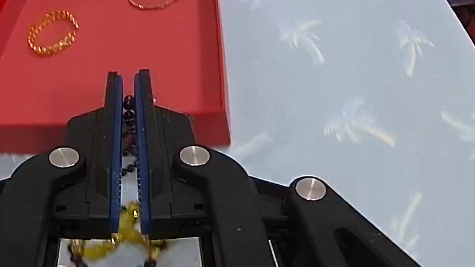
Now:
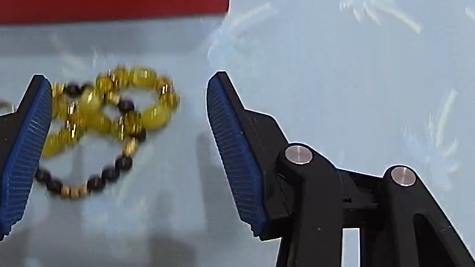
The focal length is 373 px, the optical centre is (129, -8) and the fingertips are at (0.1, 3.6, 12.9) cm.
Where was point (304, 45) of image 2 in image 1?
[292, 168]
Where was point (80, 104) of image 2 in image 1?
[116, 223]
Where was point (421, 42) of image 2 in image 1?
[395, 154]
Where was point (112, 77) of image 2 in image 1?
[140, 202]
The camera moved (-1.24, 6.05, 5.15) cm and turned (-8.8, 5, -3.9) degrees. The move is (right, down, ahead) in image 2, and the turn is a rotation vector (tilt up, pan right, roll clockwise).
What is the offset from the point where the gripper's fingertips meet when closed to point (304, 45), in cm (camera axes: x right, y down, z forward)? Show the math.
Same point in image 1: (292, 168)
Lens distortion: too large to triangulate
Depth by eye ≈ 18.1 cm
Right of the camera ≈ 9.3 cm
Down from the camera ≈ 2.8 cm
From the fingertips = (right, down, depth) − fingertips = (9.3, 2.8, 18.1) − (0.1, 3.6, 12.9) = (9.2, -0.8, 5.2) cm
Between the fingers? no
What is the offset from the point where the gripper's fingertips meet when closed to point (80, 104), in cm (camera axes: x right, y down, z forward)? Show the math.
Same point in image 1: (116, 223)
Lens distortion: too large to triangulate
Depth by eye ≈ 17.5 cm
Right of the camera ≈ -2.4 cm
Down from the camera ≈ 5.5 cm
From the fingertips = (right, down, depth) − fingertips = (-2.4, 5.5, 17.5) − (0.1, 3.6, 12.9) = (-2.5, 1.9, 4.6) cm
Between the fingers? no
